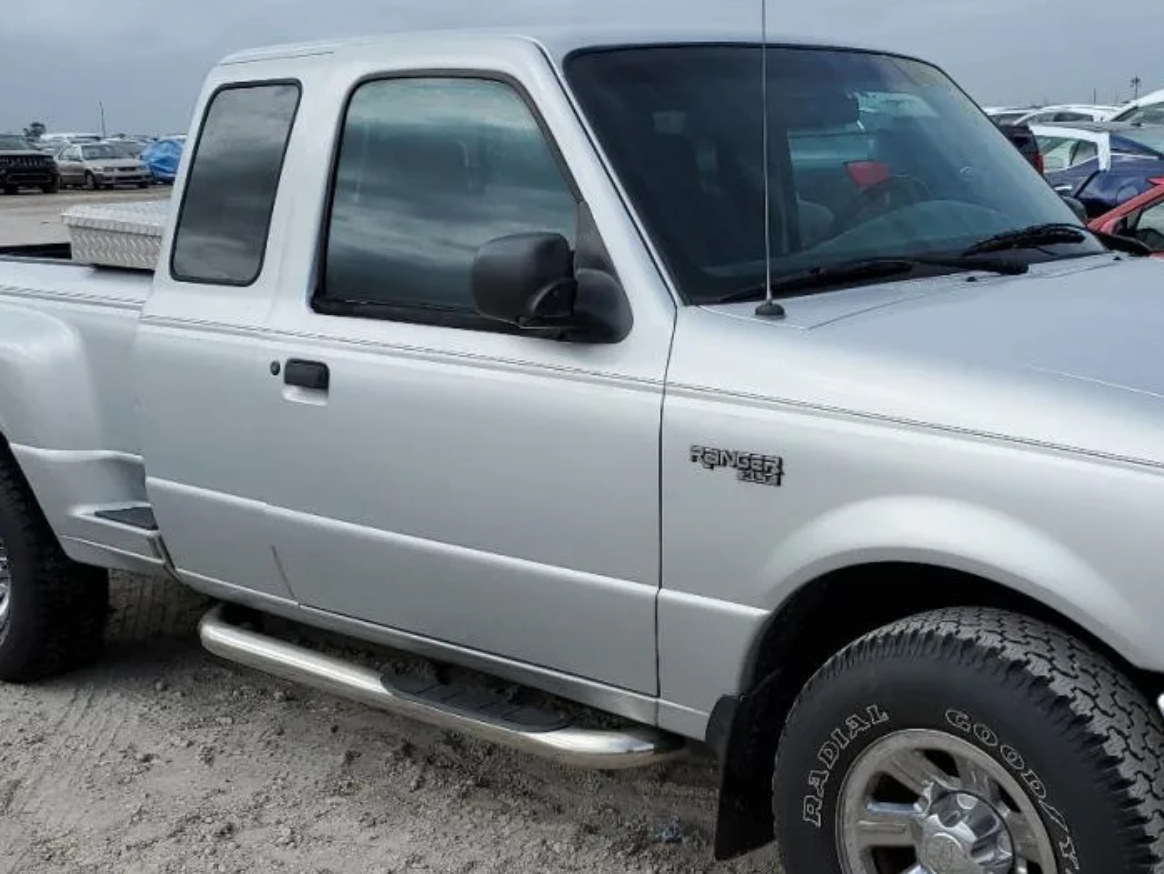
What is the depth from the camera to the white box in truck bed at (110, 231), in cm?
493.4
